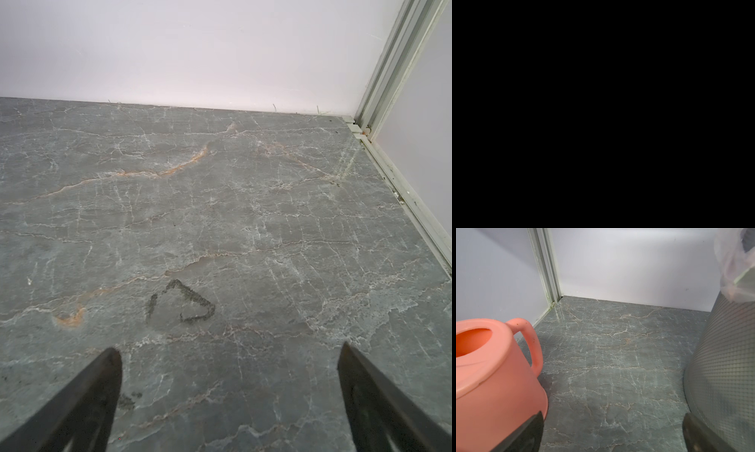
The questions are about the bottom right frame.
For the fingertips to be even with the watering can @ x=470, y=371, the arm must advance 24 mm.
To be in line with the watering can @ x=470, y=371, the fingertips should slide 101 mm to the left.
